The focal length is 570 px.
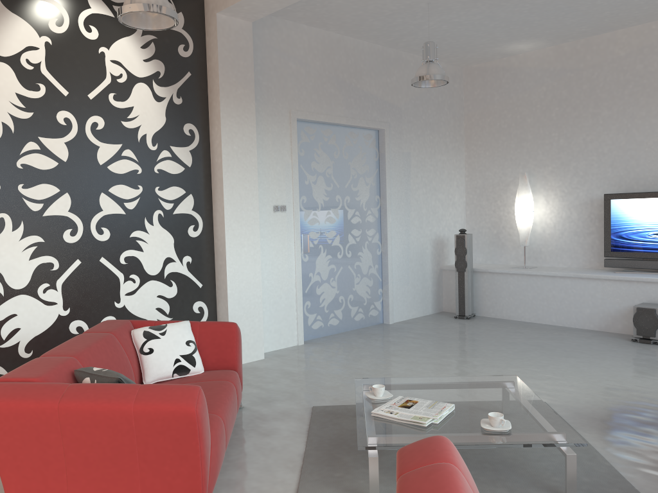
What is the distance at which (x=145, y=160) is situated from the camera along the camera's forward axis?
5008 millimetres

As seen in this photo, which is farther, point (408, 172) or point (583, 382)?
point (408, 172)

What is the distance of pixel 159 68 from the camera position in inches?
200

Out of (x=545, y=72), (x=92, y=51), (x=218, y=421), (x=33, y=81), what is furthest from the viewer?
(x=545, y=72)

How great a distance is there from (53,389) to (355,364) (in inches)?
130

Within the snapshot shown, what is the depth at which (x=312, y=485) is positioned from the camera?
9.73 ft

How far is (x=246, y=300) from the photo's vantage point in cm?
553

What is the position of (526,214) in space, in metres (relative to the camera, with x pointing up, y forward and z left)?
(0.42, 7.34, -2.55)

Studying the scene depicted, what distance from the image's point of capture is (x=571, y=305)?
22.1ft

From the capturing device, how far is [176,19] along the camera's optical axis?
3.68 meters

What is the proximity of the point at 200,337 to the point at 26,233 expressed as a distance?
166 cm

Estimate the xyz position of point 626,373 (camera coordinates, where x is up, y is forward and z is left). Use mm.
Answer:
(-1078, 4817, -2512)

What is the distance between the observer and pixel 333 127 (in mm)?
6683

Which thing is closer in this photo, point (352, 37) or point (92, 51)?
point (92, 51)

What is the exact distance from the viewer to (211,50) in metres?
5.34

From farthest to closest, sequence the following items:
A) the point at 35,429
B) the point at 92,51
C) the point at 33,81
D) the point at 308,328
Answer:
the point at 308,328 → the point at 92,51 → the point at 33,81 → the point at 35,429

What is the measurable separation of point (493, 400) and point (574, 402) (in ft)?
3.83

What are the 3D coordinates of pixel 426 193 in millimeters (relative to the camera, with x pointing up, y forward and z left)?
(723, 7775, -1337)

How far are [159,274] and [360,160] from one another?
2.98 meters

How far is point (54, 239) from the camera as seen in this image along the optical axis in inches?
177

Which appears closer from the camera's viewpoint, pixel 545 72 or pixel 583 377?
pixel 583 377

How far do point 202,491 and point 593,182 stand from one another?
6.25 metres

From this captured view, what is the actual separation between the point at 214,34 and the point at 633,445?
184 inches
